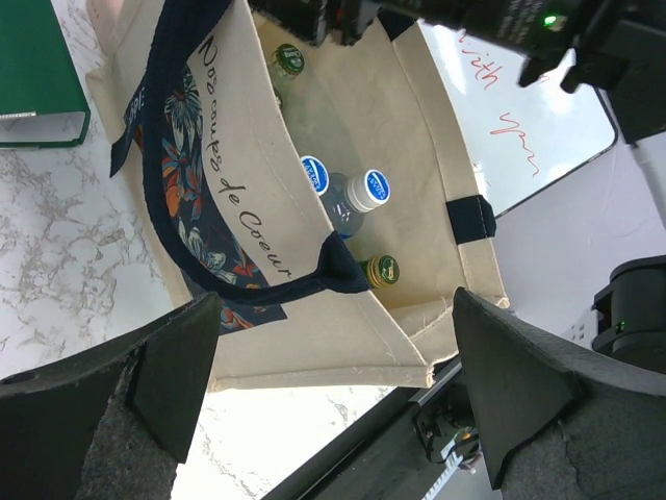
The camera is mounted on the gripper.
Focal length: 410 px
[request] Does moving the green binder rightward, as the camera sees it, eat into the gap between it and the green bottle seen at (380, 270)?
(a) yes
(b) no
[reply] a
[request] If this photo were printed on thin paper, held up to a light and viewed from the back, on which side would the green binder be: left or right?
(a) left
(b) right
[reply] b
